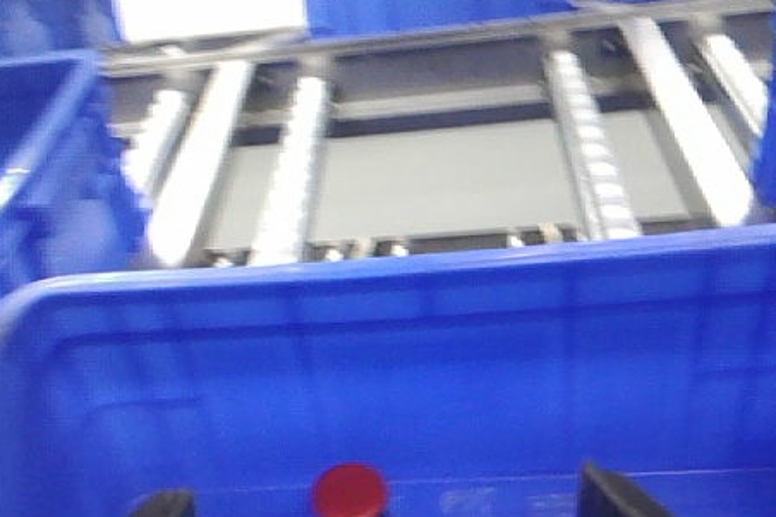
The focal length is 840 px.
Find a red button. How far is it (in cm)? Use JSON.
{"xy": [351, 490], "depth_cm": 41.7}
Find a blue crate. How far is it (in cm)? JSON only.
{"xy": [737, 366], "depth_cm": 43.7}
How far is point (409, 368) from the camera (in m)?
0.449
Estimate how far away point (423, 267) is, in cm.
41.0
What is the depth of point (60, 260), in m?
0.593
